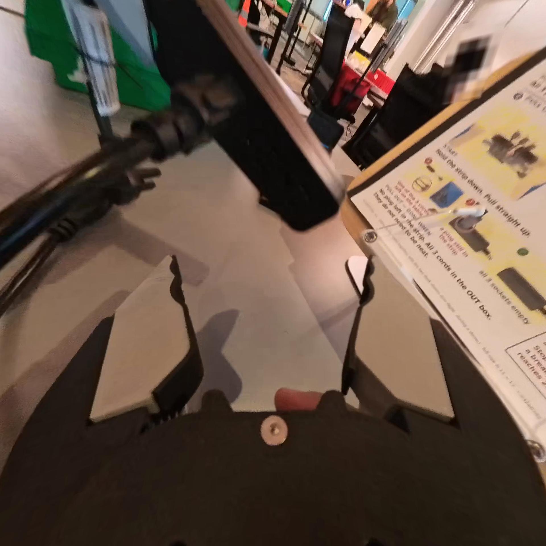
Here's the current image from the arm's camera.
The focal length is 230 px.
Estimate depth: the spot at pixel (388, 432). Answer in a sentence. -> Its depth is about 49 mm.
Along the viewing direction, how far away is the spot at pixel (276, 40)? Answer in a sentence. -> The spot at pixel (276, 40) sits about 3188 mm away.
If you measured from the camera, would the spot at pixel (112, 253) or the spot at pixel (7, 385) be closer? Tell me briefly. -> The spot at pixel (7, 385), by the look of it.
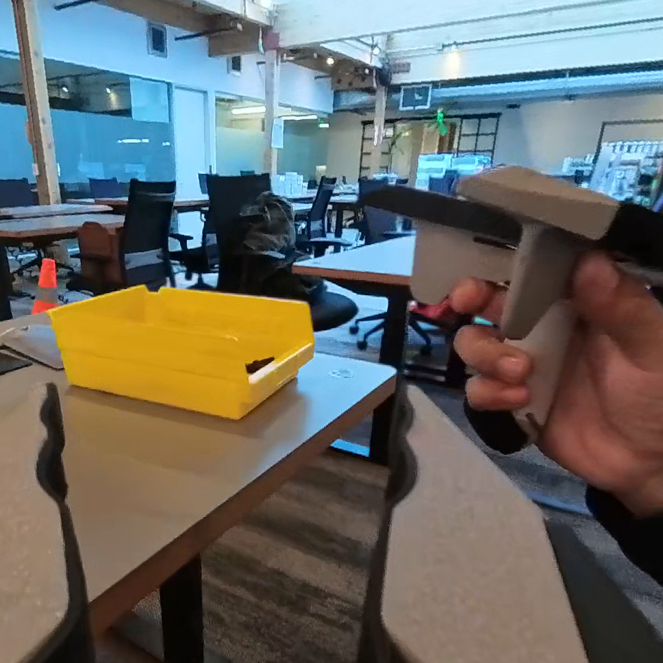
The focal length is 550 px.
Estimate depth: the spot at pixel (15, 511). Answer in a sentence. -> Its depth is about 78 mm.
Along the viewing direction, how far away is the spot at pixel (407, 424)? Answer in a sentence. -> The spot at pixel (407, 424) sits about 117 mm away.
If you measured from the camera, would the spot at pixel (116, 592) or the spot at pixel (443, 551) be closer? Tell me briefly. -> The spot at pixel (443, 551), by the look of it.
